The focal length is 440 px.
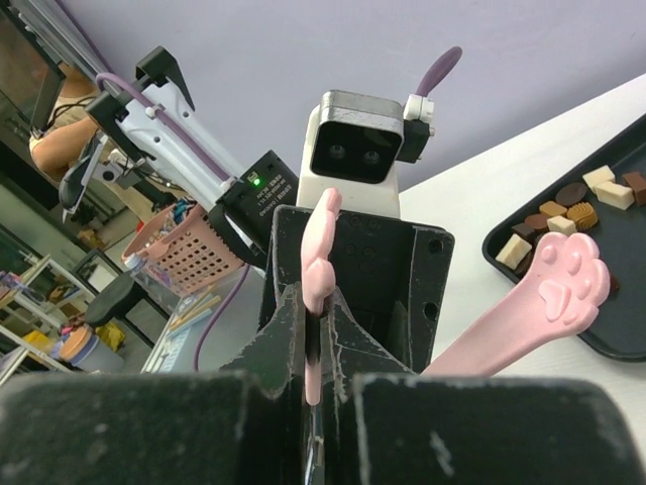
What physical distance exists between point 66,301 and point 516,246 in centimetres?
463.9

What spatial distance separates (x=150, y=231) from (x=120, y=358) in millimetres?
2441

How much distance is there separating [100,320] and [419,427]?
2283 millimetres

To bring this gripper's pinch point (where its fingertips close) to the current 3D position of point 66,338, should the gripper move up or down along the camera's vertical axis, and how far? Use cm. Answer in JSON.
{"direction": "down", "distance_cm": 70.4}

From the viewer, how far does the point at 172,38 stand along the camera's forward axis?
2.350 feet

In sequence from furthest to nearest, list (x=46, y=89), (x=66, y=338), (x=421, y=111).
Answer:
(x=66, y=338) → (x=46, y=89) → (x=421, y=111)

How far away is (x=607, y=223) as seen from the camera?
0.469 m

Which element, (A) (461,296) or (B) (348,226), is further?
(A) (461,296)

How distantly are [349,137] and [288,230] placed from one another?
0.056 m

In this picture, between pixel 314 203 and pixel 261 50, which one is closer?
pixel 314 203

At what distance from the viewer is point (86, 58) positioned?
73.3cm

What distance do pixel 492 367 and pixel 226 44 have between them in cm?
69.8

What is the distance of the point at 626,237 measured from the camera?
17.35 inches

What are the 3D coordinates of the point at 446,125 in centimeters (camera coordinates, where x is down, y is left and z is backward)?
(-19.7, -20.9, -73.8)

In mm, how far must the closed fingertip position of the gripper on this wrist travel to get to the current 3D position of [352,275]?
82

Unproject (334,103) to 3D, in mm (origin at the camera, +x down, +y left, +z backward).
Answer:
(-67, -6, -212)

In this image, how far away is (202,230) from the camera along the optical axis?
924mm

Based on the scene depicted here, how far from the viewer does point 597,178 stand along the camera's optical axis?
50.0cm

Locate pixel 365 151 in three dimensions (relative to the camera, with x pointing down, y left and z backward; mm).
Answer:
(-47, -22, -223)

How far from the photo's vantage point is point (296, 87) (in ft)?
2.411

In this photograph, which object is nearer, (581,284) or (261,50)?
(581,284)

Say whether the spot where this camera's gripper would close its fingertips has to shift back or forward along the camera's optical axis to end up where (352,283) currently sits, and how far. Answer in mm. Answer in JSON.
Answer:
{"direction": "forward", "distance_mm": 80}

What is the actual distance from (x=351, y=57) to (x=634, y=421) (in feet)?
1.942

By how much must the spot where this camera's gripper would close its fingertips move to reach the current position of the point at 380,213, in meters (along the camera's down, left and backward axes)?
(-0.033, -0.034, -0.091)

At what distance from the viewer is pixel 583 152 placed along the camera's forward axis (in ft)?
1.863

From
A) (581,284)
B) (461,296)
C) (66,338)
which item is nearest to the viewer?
(581,284)

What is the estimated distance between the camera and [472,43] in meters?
0.651
